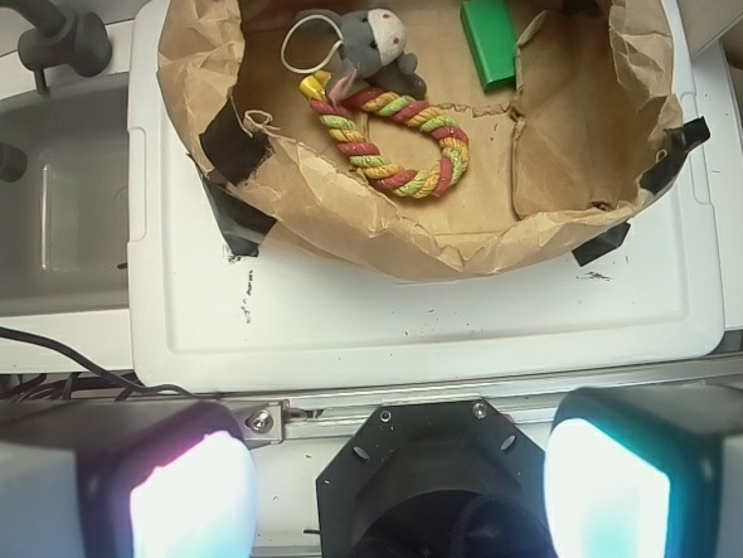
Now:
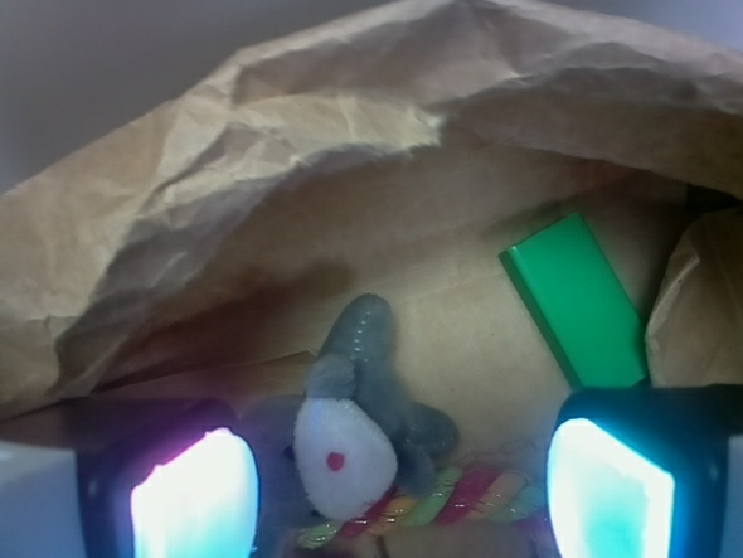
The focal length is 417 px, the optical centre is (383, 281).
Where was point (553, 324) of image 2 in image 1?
[475, 41]
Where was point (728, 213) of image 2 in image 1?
[580, 13]
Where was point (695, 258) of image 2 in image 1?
[543, 11]
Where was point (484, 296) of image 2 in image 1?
[448, 33]
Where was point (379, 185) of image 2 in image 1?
out of view
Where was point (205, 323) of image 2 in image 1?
[308, 9]
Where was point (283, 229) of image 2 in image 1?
out of view
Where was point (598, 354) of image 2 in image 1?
[494, 59]
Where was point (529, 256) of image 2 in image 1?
[472, 8]
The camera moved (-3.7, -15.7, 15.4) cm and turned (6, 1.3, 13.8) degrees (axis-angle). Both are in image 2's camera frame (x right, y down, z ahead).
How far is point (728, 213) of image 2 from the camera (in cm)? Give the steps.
Match in image 1: (580, 13)
Lens distortion: too large to triangulate
Depth by eye ≈ 13.7 cm
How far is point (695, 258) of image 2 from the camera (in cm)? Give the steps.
Match in image 1: (543, 11)
Lens distortion: too large to triangulate
Depth by eye ≈ 11.8 cm
